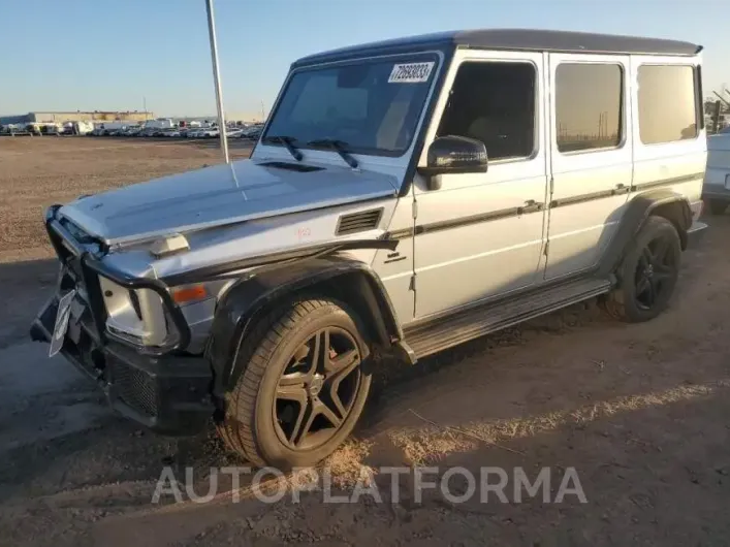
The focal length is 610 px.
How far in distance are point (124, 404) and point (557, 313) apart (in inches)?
152

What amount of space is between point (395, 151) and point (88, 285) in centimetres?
179

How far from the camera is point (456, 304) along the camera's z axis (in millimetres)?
3945

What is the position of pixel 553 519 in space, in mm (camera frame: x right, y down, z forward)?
(881, 1148, 2847)

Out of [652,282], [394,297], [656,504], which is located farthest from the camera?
[652,282]

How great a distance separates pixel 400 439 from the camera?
349 centimetres

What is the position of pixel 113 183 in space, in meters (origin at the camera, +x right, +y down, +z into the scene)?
(-6.55, -2.35, 15.96)

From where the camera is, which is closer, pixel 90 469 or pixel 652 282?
pixel 90 469

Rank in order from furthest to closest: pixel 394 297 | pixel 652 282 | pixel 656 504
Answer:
pixel 652 282 → pixel 394 297 → pixel 656 504

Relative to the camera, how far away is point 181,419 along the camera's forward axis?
2772 mm

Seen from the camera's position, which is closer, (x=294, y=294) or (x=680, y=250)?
(x=294, y=294)

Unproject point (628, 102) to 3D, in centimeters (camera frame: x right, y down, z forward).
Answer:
(204, -132, 473)

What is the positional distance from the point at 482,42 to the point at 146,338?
101 inches

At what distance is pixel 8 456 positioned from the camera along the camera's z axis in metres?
3.31

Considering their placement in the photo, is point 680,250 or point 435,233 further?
point 680,250

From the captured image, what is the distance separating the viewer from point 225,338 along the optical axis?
2.75 m

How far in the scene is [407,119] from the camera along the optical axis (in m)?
3.59

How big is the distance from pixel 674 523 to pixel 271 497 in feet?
6.22

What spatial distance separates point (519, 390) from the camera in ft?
13.4

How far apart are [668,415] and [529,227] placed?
1.46m

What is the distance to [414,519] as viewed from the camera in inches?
112

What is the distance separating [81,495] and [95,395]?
105 centimetres

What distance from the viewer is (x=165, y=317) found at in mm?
2776
